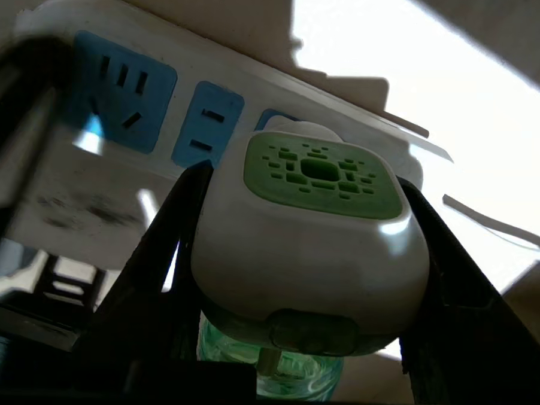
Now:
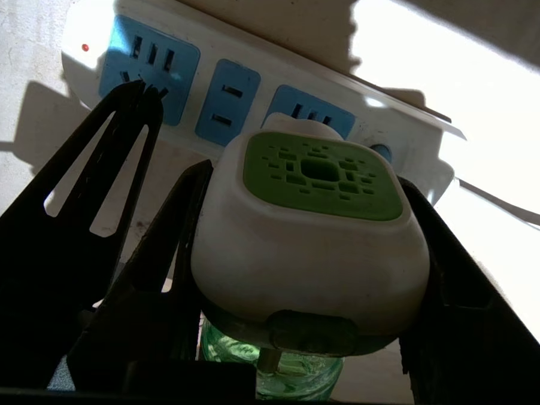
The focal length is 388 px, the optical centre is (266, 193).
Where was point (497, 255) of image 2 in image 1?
hidden
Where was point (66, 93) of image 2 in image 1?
out of view
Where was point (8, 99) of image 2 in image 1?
out of view
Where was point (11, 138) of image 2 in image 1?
out of view
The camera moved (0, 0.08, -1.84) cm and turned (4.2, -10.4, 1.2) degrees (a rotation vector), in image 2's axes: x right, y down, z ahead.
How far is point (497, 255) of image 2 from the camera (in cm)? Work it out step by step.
Same point in image 1: hidden, so can't triangulate
Depth ≈ 20.7 cm
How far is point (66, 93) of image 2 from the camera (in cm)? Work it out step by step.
Same point in image 1: out of view, so can't triangulate
Depth ≈ 18.4 cm
